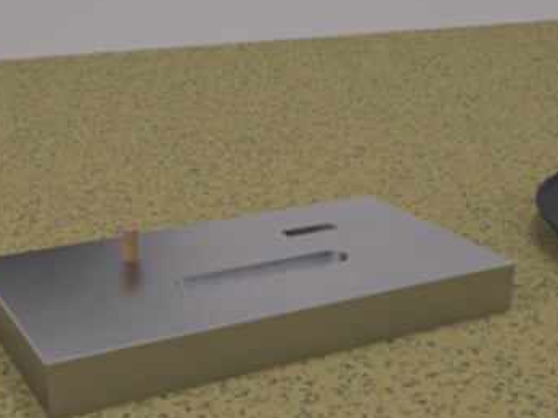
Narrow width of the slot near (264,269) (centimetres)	0.9 centimetres
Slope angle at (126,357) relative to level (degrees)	90°
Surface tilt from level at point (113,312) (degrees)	0°
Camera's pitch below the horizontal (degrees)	18°
